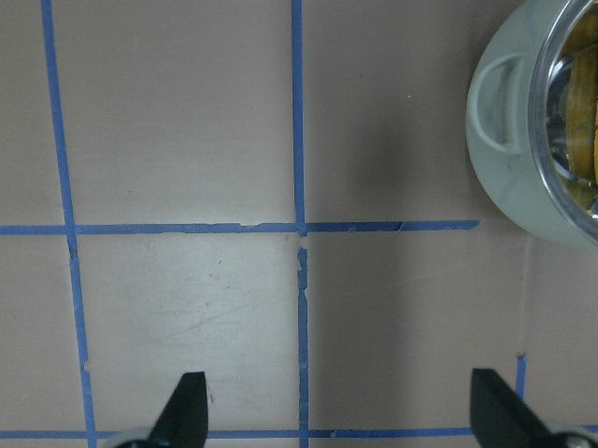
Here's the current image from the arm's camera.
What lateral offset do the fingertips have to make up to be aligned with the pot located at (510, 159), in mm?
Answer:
right 146 millimetres
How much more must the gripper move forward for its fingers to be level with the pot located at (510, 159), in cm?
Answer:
18.4 centimetres
